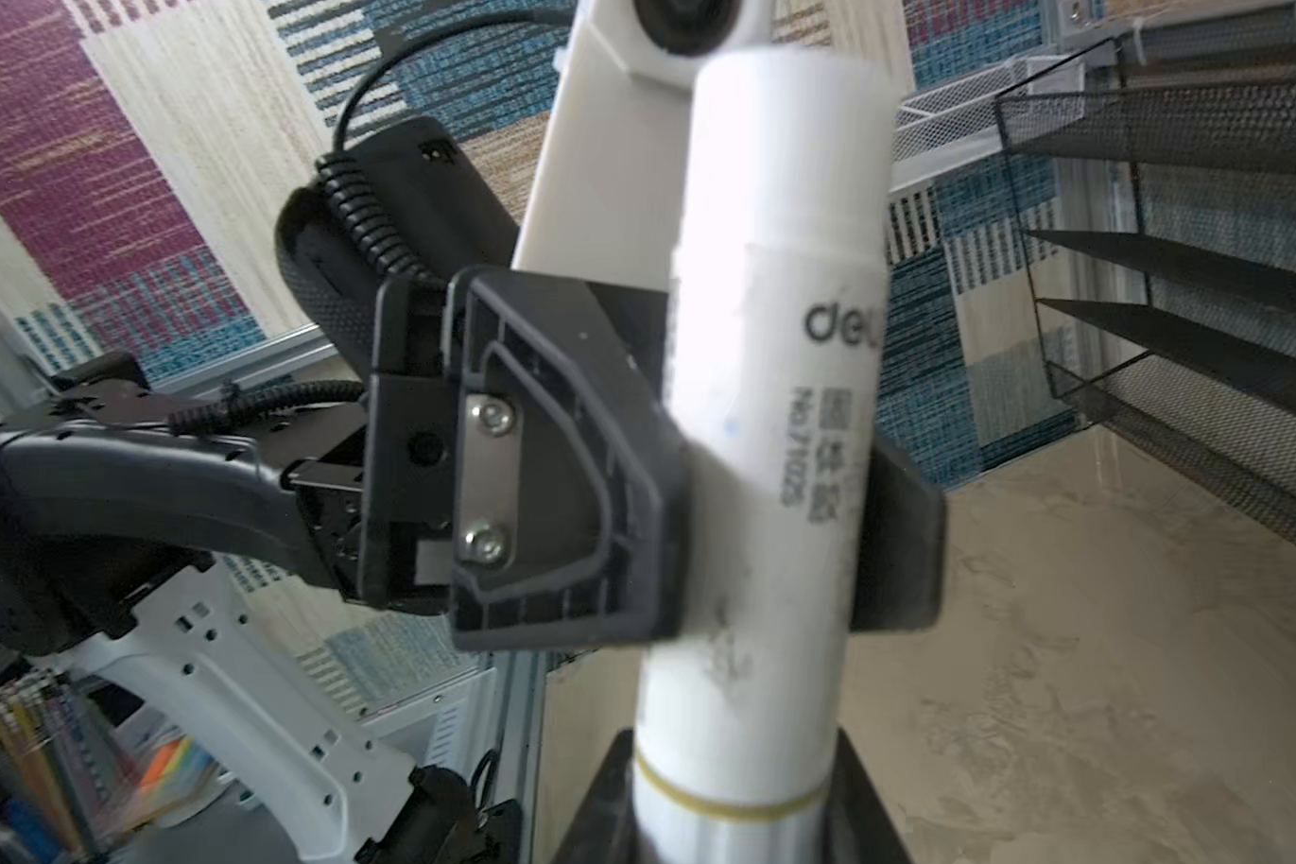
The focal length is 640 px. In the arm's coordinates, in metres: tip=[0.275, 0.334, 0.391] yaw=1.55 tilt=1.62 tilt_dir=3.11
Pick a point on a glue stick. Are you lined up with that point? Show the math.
Glue stick: pixel (775, 319)
Going straight down, the gripper lands at: (722, 772)
Gap right in the picture ≈ 0.024 m
Gap up in the picture ≈ -0.004 m
Picture right, in the arm's axes = (cos(yaw), sin(yaw)) = (cos(1.55), sin(1.55)) = (0.021, 1.000)
Picture up, in the arm's axes = (-sin(yaw), cos(yaw)) = (-1.000, 0.021)
Move = gap right × picture right + gap up × picture up = 0.024 × (0.021, 1.000) + (-0.004) × (-1.000, 0.021) = (0.005, 0.024) m
Target = tip + move = (0.275, 0.334) + (0.005, 0.024) = (0.280, 0.358) m
Distance to move = √(0.005² + 0.024²) = 0.025 m
Lined up (within 0.02 m)? 0.025 ≥ 0.02, so no
